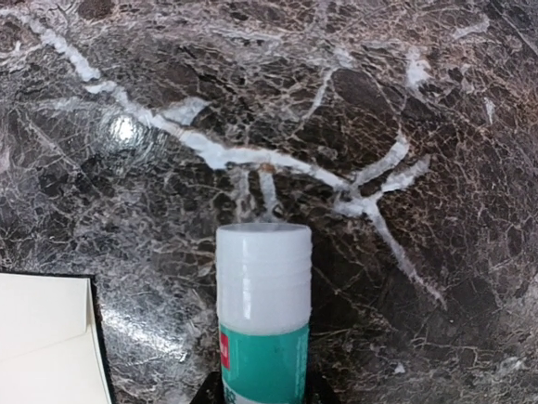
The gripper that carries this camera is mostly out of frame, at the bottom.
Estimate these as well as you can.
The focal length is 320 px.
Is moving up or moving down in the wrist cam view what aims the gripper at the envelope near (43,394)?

down

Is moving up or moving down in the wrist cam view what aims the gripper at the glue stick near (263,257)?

up

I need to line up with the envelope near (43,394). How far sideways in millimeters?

left by 92 millimetres

